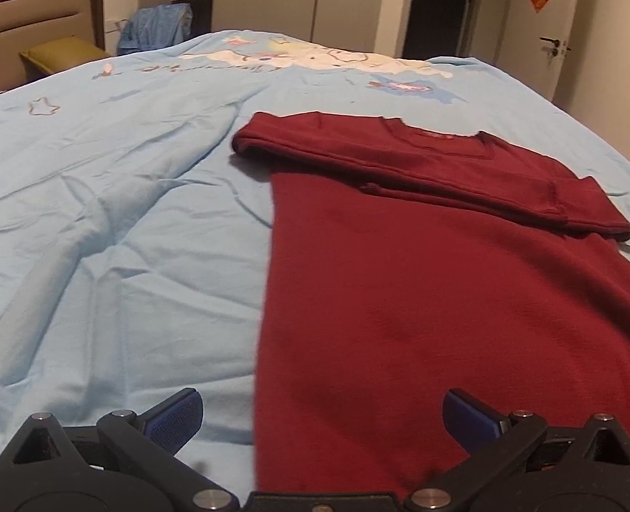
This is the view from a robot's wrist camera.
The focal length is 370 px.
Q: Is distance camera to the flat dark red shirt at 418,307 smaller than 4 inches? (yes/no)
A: No.
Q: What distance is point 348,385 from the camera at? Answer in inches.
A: 6.9 inches from the camera.
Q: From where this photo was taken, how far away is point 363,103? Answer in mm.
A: 648 millimeters or so.
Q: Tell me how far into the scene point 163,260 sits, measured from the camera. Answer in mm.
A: Somewhere near 228 millimeters.
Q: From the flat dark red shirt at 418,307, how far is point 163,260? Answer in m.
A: About 0.163 meters, straight-line.
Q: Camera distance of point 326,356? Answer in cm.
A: Close to 18.6 centimeters.
